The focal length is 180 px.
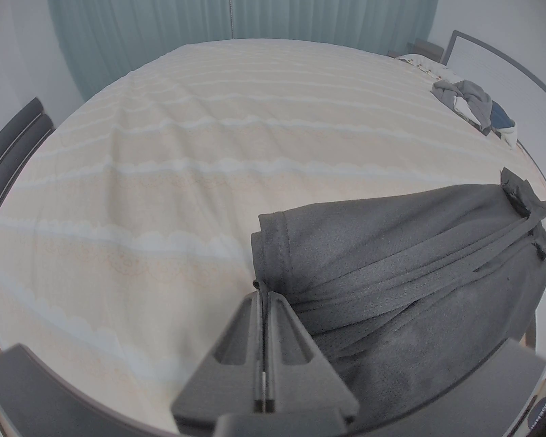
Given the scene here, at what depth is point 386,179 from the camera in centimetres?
15.1

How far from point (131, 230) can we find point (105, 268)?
0.03m

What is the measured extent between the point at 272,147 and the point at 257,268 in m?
0.12

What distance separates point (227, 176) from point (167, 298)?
10.1 cm

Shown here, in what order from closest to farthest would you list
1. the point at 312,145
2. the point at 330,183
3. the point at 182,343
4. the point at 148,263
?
the point at 182,343 → the point at 148,263 → the point at 330,183 → the point at 312,145

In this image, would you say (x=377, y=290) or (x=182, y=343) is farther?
(x=377, y=290)

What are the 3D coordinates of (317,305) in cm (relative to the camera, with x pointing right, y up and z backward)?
(2.7, -5.2, -9.9)

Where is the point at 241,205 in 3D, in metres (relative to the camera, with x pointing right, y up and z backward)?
(-0.024, 0.009, -0.128)

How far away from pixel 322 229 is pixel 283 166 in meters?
0.07

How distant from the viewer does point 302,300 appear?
0.330 ft

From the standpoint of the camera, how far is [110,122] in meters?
0.19

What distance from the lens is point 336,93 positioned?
25.1 centimetres

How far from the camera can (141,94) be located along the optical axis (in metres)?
0.25

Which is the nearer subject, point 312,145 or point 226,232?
point 226,232

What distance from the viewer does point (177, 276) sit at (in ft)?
0.32

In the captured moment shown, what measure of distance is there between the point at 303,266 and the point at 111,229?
0.14 m

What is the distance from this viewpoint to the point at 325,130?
0.610 feet

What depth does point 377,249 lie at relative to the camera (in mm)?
108

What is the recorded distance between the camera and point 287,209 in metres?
0.13

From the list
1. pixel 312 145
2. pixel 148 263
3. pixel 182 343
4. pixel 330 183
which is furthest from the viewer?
pixel 312 145

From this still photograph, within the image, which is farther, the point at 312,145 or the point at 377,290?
the point at 312,145

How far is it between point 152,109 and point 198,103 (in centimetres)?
7.8

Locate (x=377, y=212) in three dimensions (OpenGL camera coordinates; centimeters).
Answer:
(7.5, 0.4, -11.7)
